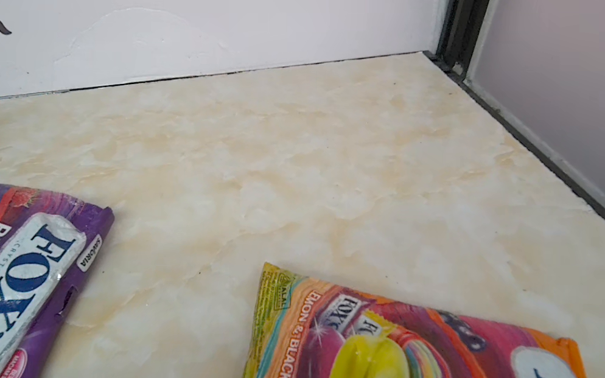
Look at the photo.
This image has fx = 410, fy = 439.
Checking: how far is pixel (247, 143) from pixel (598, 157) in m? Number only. 0.270
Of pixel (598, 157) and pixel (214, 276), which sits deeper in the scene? pixel (598, 157)
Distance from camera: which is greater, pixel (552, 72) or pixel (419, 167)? pixel (552, 72)
